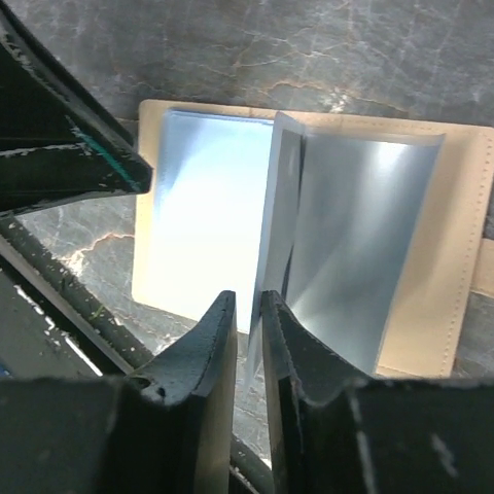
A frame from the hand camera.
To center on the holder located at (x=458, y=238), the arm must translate right.
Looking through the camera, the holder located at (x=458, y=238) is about 6.8 inches away.
